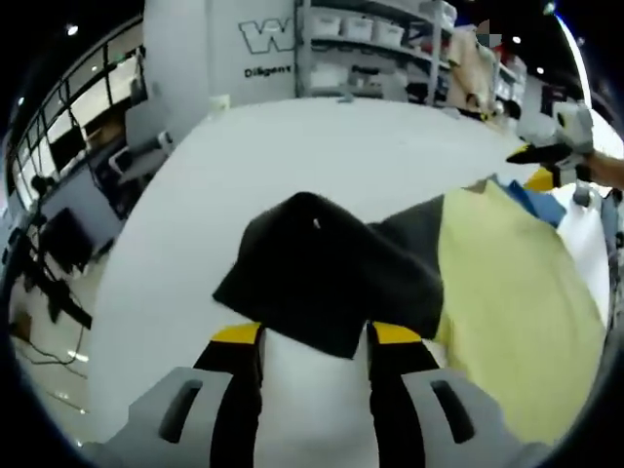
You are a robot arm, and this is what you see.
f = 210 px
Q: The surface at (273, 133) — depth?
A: around 39.5 cm
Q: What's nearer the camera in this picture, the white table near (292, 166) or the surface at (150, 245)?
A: the surface at (150, 245)
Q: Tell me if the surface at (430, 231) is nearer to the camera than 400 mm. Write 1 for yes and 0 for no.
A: 1
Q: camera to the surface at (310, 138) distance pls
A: around 36.0 cm
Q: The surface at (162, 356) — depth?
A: around 10.3 cm
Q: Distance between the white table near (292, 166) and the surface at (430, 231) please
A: around 19.9 cm
